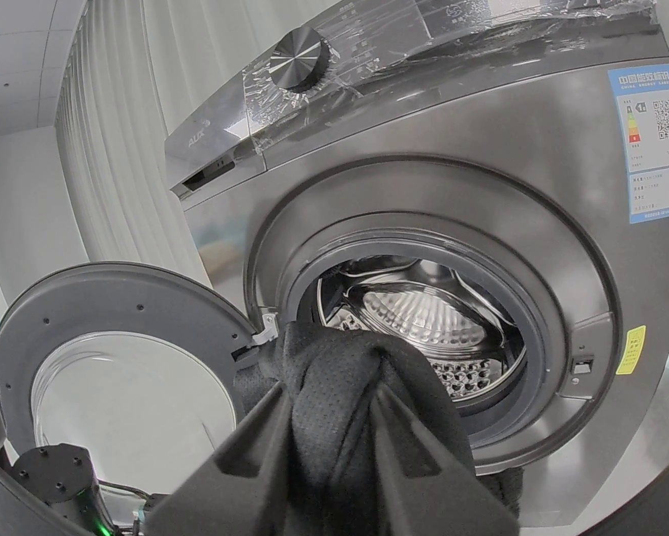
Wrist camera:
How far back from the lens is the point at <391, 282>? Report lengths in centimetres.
Around 60 cm
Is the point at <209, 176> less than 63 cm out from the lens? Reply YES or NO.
YES
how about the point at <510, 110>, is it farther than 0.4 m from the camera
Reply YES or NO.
NO
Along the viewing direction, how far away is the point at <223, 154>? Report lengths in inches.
Around 11 in
